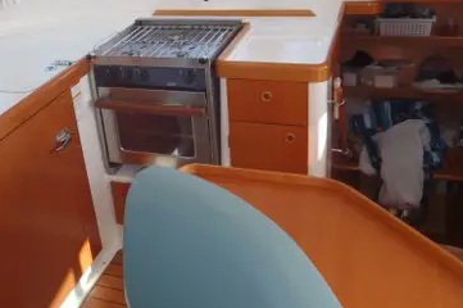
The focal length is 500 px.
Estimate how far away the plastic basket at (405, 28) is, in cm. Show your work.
Edges: (376, 27), (432, 27)
Physical size ≈ 27.9 cm
Apparent size = 432 − 376 = 56 px
Depth = focal length × physical size ÷ apparent size = 500 × 27.9 ÷ 56 = 249.1 cm
